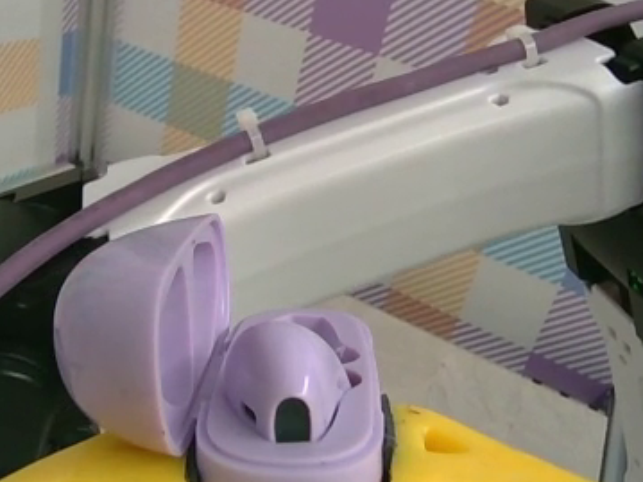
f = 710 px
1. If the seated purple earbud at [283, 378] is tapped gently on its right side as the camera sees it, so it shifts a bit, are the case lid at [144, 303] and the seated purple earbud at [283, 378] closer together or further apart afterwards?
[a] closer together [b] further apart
a
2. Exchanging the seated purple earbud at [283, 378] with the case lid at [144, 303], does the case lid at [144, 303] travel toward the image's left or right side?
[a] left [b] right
b
